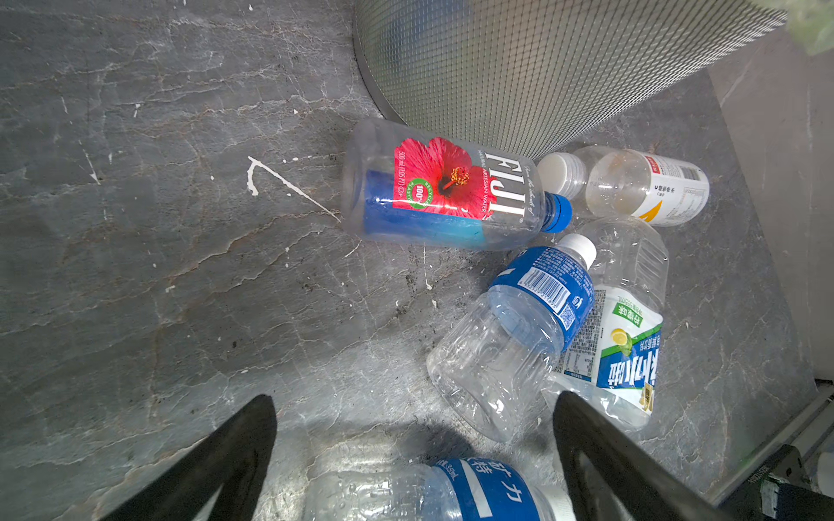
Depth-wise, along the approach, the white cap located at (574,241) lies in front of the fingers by 150 mm.
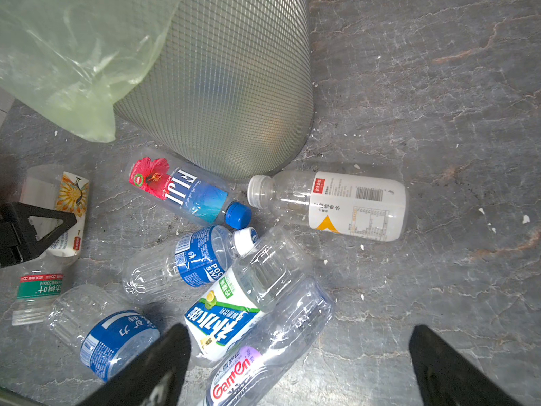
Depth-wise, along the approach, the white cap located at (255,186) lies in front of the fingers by 206 mm.
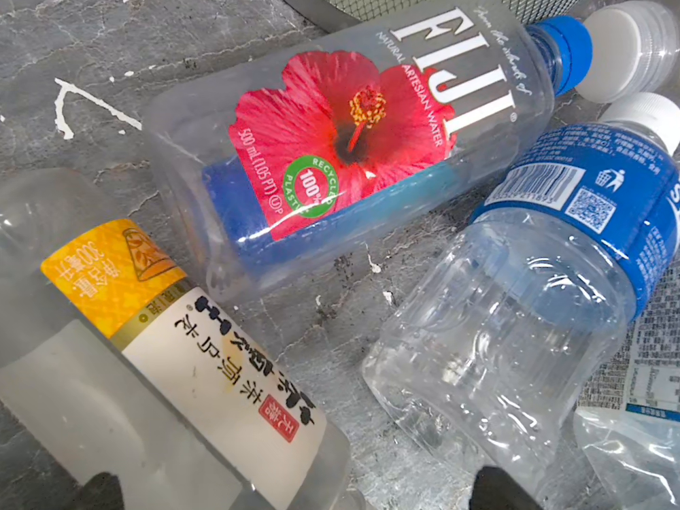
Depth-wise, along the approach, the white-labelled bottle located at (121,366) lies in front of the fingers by 27 mm.
